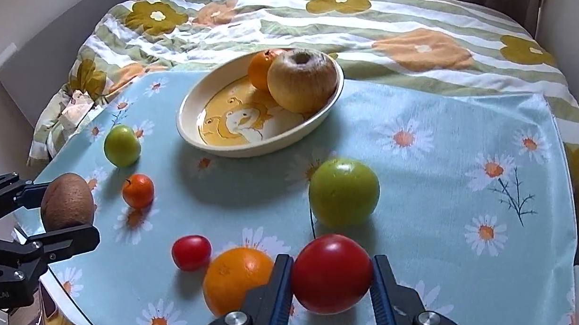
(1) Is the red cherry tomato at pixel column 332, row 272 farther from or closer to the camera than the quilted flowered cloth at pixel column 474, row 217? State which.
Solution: closer
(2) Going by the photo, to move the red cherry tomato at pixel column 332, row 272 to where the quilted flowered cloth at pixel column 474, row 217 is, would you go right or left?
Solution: right
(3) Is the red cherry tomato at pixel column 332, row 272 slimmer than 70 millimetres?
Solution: yes
